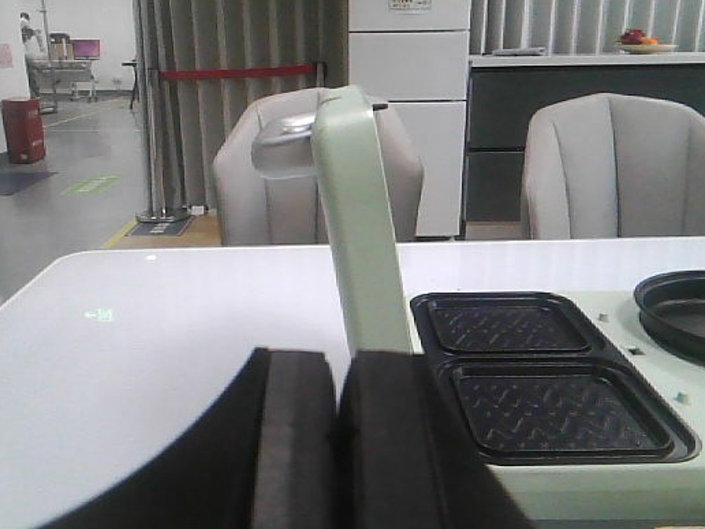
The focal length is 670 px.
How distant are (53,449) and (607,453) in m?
0.370

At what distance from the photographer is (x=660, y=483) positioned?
363 mm

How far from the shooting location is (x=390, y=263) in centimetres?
31.6

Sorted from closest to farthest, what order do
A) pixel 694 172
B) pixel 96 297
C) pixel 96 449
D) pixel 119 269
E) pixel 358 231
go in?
1. pixel 358 231
2. pixel 96 449
3. pixel 96 297
4. pixel 119 269
5. pixel 694 172

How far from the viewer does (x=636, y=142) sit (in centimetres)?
143.5

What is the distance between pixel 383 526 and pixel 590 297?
1.811 ft

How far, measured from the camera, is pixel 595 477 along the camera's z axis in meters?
0.360

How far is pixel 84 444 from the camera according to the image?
488 millimetres

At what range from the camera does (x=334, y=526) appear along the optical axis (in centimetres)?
7.6

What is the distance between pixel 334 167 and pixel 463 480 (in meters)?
0.236

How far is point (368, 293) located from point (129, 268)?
62.2 cm

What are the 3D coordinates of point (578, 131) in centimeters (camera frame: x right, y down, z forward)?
(47.5, -27.9, 141.5)

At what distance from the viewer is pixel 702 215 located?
4.546ft

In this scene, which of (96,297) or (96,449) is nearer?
(96,449)

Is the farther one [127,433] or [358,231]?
[127,433]

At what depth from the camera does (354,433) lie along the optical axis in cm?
9.0

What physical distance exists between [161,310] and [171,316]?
0.75 inches

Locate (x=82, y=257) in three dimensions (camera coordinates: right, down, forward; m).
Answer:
(-0.368, -0.009, 0.911)

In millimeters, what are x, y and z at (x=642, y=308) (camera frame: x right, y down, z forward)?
(223, 33, 522)

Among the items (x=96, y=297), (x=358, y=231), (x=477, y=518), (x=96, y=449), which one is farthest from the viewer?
(x=96, y=297)

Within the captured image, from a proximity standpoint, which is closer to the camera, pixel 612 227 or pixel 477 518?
pixel 477 518

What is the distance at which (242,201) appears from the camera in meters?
1.571

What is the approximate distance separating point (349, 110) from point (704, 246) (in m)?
0.766
